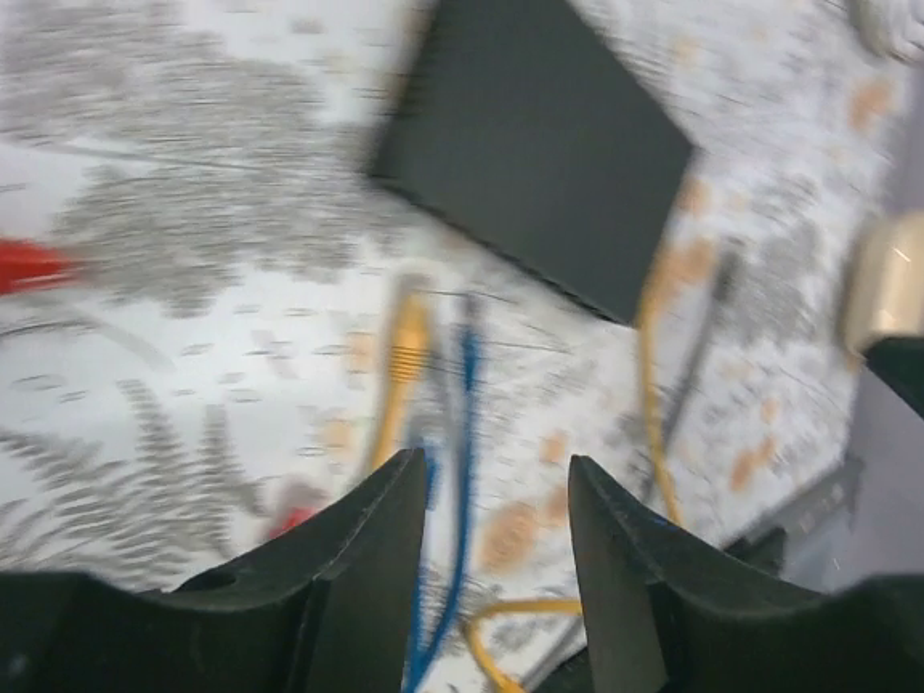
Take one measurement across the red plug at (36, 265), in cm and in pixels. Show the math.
Physical size ~ 1.2 cm
Edge pixels: (36, 244), (36, 287)
Size in pixels = 287 - 244 = 43 px
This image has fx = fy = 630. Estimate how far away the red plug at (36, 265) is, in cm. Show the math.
Distance = focal length * physical size / size in pixels = 630 * 1.2 / 43 = 17.6 cm
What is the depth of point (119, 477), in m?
0.199
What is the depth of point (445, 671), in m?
0.328
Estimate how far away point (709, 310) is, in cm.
41.6
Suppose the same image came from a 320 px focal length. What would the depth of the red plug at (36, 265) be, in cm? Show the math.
Distance = focal length * physical size / size in pixels = 320 * 1.2 / 43 = 8.9 cm
